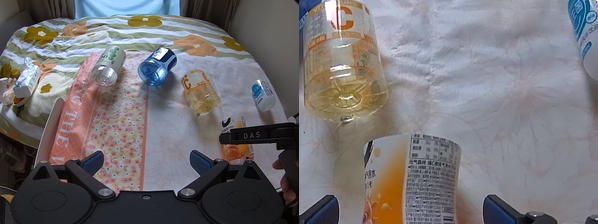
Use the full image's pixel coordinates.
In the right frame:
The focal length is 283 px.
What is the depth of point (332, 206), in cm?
13.4
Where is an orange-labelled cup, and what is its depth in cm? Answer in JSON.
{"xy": [416, 203], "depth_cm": 13.3}
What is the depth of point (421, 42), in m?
0.230
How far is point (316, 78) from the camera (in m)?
0.171
